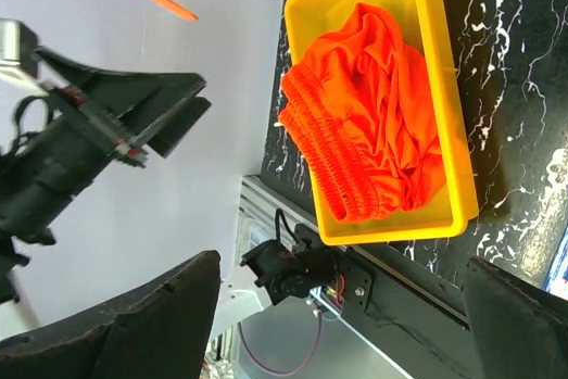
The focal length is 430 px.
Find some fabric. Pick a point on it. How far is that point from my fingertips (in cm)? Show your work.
Where the fingertips would meet: at (336, 262), depth ~ 14.9 cm
Fabric: at (357, 115), depth ~ 49.9 cm
Forward = object depth - fingertip depth = 49.9 - 14.9 = 35.0 cm
Right of the fingertips ~ 2.0 cm
Down from the fingertips ~ -12.6 cm
Total distance = sqrt(forward**2 + right**2 + down**2) = sqrt(35.0**2 + 2.0**2 + (-12.6)**2) = 37.3 cm
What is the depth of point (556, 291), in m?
0.42
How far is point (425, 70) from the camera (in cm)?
48.7
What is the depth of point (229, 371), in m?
1.07
